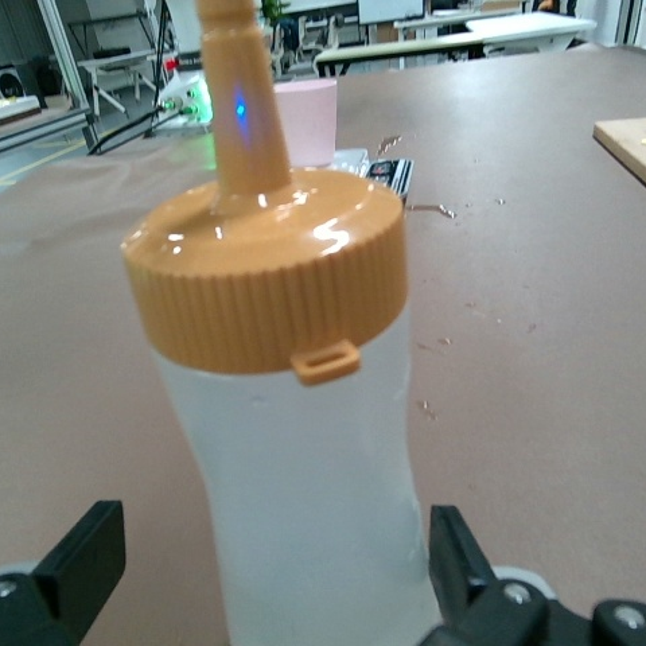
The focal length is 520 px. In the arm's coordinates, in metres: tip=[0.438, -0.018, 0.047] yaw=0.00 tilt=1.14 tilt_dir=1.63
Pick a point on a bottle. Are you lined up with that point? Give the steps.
Bottle: at (268, 281)
Going straight down, the gripper lands at: (306, 610)
Error right in the image ≈ 0.017 m (as if seen from straight overhead; perspective puts the point's pixel left of the landing spot)
Error up in the image ≈ -0.044 m (as if seen from straight overhead; perspective puts the point's pixel above the landing spot)
Image right, in the arm's axes = (cos(yaw), sin(yaw)) = (cos(0.00), sin(0.00)) = (1.000, 0.000)
Image up, in the arm's axes = (-sin(yaw), cos(yaw)) = (0.000, 1.000)
Move = error right * image right + error up * image up = 0.017 * (1.000, 0.000) + (-0.044) * (0.000, 1.000) = (0.017, -0.044) m
Target = tip + move = (0.438, -0.018) + (0.017, -0.044) = (0.455, -0.062) m
Distance to move = sqrt(0.017^2 + (-0.044)^2) = 0.047 m
Lined up (within 0.02 m)? 0.047 >= 0.02, so no
